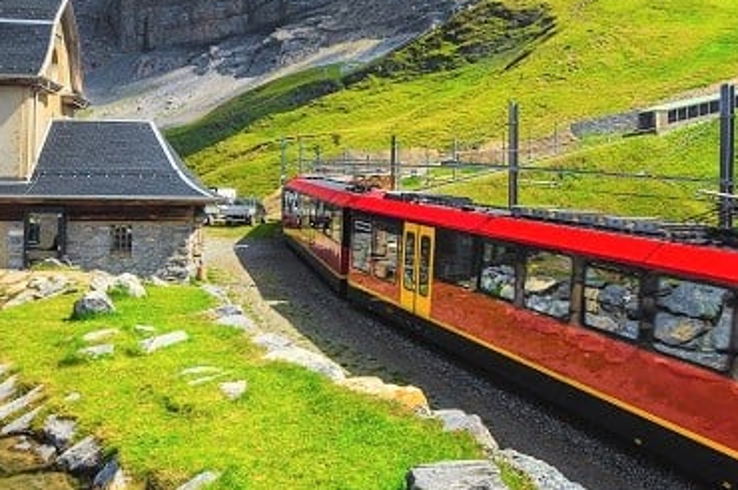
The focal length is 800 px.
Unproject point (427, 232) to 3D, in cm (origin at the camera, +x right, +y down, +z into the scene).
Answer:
(154, -35, 2032)

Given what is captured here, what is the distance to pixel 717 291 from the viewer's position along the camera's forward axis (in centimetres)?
1110

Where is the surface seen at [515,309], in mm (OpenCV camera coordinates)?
(3027, 1317, 16210)

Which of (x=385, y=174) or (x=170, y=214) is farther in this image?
(x=385, y=174)

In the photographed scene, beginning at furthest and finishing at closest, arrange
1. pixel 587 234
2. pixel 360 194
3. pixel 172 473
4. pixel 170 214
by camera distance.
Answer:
pixel 170 214 > pixel 360 194 > pixel 587 234 > pixel 172 473

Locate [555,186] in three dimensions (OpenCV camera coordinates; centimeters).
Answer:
(1092, -343, 4539)

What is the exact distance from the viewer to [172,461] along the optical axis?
11.7 metres

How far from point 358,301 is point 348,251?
180cm

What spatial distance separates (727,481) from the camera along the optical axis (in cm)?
1096

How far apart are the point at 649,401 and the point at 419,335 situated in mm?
9439

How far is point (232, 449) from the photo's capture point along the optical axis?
11.7 meters

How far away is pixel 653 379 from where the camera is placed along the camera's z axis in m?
12.3

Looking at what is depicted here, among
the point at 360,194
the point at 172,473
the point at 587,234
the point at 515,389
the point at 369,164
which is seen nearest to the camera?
the point at 172,473

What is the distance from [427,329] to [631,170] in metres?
25.8

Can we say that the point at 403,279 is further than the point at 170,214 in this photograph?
No

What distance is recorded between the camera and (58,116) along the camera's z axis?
3975cm

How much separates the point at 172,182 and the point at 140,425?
22805 millimetres

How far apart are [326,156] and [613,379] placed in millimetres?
64269

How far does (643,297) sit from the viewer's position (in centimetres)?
1254

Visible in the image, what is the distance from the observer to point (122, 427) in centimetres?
1349

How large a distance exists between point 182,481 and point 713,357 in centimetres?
745

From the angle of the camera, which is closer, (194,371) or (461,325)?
(194,371)

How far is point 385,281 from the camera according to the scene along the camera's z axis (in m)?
23.2
